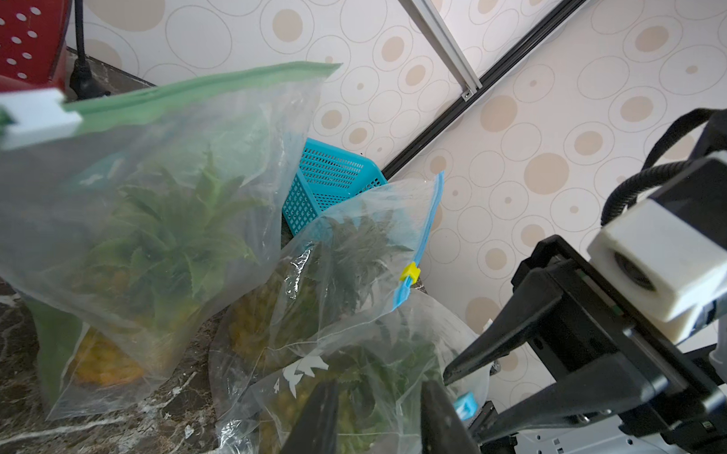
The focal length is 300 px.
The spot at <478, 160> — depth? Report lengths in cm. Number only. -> 88.7
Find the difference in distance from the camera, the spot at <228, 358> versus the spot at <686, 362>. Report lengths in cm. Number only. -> 23.4
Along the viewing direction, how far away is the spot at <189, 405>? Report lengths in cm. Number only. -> 32.3
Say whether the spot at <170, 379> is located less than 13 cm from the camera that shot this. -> no
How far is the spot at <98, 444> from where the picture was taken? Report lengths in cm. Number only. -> 26.4
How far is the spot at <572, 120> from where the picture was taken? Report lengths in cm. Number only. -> 74.4
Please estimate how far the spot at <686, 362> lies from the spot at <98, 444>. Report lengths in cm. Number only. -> 41.7
